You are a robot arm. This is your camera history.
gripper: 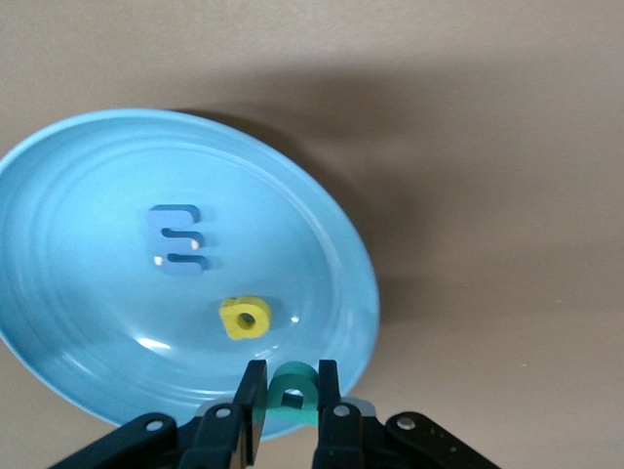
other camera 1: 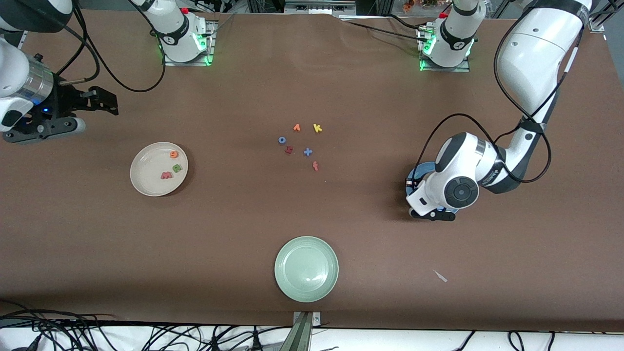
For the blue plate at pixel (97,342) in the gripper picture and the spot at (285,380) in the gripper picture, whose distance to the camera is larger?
The blue plate at pixel (97,342) in the gripper picture.
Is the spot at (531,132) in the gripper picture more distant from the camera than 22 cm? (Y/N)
N.
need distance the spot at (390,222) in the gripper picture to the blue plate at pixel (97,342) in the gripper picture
17.9 cm.
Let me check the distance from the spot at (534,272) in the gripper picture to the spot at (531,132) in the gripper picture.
7.5 cm.
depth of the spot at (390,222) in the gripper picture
18.8 cm.
